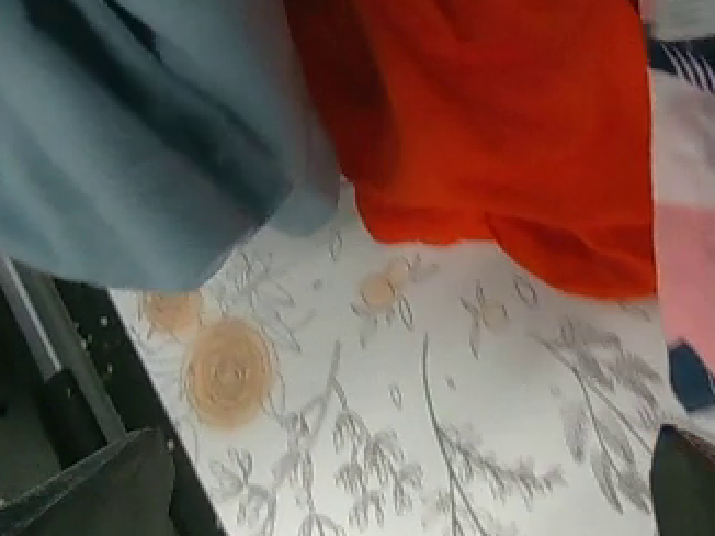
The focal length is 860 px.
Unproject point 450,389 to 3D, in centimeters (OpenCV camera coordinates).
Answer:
(3.0, 3.8, 26.8)

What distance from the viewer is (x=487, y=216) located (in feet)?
0.82

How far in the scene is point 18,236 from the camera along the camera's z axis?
0.23 metres

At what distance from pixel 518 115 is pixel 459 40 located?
2.6 cm

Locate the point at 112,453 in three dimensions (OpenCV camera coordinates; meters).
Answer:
(-0.038, 0.029, 0.134)

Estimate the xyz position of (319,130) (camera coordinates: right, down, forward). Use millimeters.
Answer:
(-10, -37, 241)

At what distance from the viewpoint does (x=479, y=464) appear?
10.16 inches

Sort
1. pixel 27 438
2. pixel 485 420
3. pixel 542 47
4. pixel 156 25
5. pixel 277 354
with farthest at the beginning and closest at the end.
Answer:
pixel 27 438 → pixel 277 354 → pixel 485 420 → pixel 542 47 → pixel 156 25

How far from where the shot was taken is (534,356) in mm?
257

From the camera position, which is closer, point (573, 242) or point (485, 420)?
point (573, 242)

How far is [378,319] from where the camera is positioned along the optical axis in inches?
11.25

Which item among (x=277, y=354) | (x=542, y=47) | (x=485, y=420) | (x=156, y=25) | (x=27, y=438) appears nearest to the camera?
(x=156, y=25)

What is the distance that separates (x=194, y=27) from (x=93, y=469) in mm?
102

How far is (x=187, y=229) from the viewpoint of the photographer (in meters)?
0.21

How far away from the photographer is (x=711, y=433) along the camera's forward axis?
0.23 meters

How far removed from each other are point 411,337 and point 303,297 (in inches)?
1.74

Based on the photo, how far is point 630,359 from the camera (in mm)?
243

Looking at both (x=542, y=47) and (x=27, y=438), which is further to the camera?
(x=27, y=438)

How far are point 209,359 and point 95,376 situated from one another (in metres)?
0.06

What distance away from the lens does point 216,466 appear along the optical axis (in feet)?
1.00

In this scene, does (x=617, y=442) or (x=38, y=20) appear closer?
(x=38, y=20)

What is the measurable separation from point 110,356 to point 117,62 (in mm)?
168
